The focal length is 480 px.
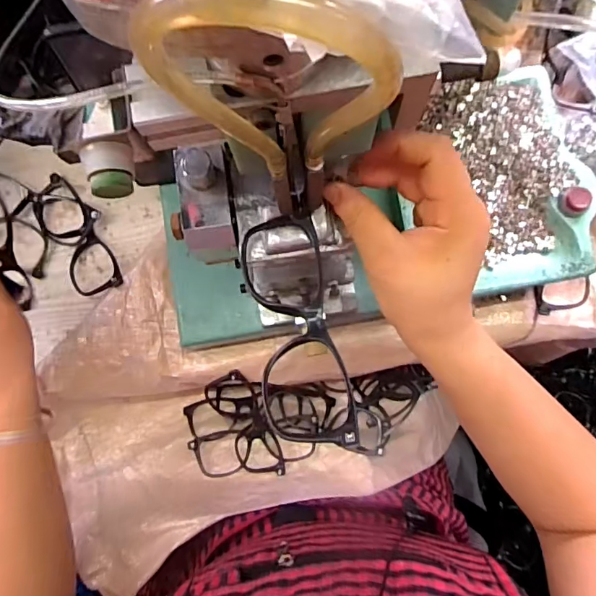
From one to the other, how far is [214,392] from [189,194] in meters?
0.315

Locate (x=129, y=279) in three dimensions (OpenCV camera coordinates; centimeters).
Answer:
(-16.3, -1.7, 46.8)

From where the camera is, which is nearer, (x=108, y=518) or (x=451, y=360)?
(x=451, y=360)

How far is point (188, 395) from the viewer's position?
0.576 metres

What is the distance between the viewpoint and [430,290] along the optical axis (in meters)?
0.271

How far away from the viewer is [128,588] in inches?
17.08

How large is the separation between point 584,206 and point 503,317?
123mm

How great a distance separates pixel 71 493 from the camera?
1.688 ft

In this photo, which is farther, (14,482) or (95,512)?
(95,512)

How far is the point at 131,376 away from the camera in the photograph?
1.533ft

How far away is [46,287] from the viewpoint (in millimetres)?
492

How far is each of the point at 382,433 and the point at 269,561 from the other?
9.15 inches

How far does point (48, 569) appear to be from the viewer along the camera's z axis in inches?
15.11

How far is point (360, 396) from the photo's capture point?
552 millimetres

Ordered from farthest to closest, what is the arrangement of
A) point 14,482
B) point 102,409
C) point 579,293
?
point 102,409, point 579,293, point 14,482

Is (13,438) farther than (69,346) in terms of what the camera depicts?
No

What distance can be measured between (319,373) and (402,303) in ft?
0.735

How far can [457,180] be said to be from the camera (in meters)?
0.250

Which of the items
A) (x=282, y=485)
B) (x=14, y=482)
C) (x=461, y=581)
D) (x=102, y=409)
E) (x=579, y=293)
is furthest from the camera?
(x=102, y=409)

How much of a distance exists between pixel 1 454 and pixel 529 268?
1.460 feet

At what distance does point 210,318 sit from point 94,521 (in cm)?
23.9

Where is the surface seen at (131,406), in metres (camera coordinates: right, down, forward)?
(-0.196, 0.127, 0.566)

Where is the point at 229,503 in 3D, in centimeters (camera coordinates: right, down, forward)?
(-6.8, 20.3, 47.6)
